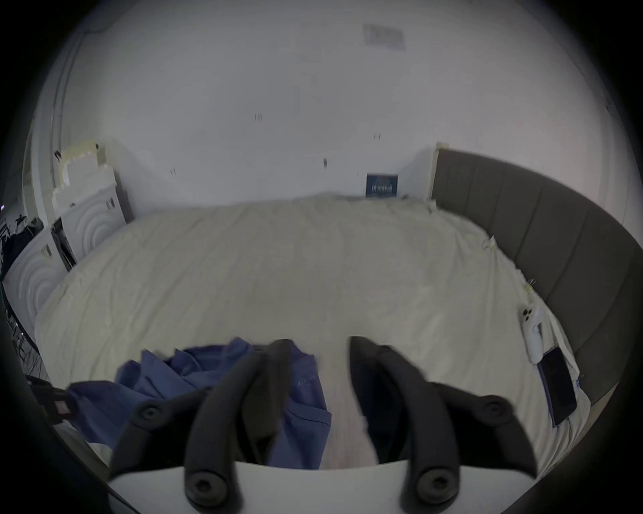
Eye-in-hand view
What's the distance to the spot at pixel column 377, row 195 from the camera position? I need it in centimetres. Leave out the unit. 100.4
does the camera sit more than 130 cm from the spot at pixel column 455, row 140 No.
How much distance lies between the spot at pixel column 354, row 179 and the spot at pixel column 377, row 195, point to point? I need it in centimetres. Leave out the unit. 16.1
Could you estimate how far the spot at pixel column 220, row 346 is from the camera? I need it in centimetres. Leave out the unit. 26.4
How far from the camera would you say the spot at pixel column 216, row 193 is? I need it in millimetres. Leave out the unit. 1005
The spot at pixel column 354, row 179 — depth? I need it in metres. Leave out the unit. 0.965
